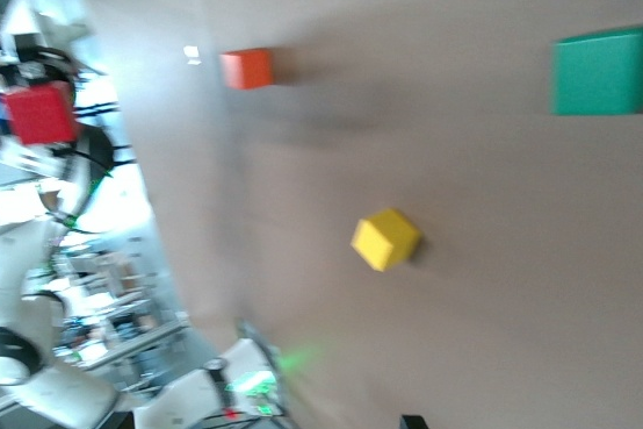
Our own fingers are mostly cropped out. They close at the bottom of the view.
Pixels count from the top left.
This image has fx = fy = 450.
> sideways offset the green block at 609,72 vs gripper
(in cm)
19.7cm right
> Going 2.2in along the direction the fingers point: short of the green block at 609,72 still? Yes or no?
yes
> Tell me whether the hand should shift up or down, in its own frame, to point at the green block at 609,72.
up
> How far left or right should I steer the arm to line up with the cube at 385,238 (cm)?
11.0cm right
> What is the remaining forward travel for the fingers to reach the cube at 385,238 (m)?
about 0.357m
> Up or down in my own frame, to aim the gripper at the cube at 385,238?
up
